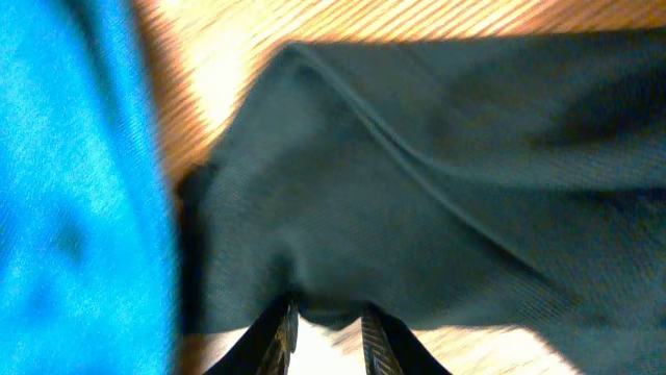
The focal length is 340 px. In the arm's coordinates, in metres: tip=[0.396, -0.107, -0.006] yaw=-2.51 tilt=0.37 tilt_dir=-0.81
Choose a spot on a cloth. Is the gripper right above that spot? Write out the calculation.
Cloth: pixel (88, 276)
Going straight down, the gripper lands at: (330, 303)
Offset right in the picture: about -0.071 m
Offset up in the picture: about 0.008 m
Picture right, in the arm's axes = (cos(yaw), sin(yaw)) = (cos(-2.51), sin(-2.51)) = (-0.807, -0.590)
Picture up, in the arm's axes = (-sin(yaw), cos(yaw)) = (0.590, -0.807)
Move = offset right * picture right + offset up * picture up = -0.071 * (-0.807, -0.590) + 0.008 * (0.590, -0.807) = (0.062, 0.035) m
Goal = tip + move = (0.396, -0.107) + (0.062, 0.035) = (0.458, -0.072) m
Length of the move = sqrt(0.062^2 + 0.035^2) = 0.071 m
Lined up (within 0.02 m)? 0.071 >= 0.02, so no
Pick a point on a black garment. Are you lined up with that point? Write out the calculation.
Black garment: pixel (431, 180)
Going straight down, the gripper lands at: (330, 303)
Offset right in the picture: about 0.028 m
Offset up in the picture: about 0.037 m
Picture right, in the arm's axes = (cos(yaw), sin(yaw)) = (cos(-2.51), sin(-2.51)) = (-0.807, -0.590)
Picture up, in the arm's axes = (-sin(yaw), cos(yaw)) = (0.590, -0.807)
Move = offset right * picture right + offset up * picture up = 0.028 * (-0.807, -0.590) + 0.037 * (0.590, -0.807) = (-0.001, -0.046) m
Goal = tip + move = (0.396, -0.107) + (-0.001, -0.046) = (0.395, -0.153) m
Length of the move = sqrt((-0.001)^2 + (-0.046)^2) = 0.046 m
Lined up (within 0.02 m)? 0.046 >= 0.02, so no
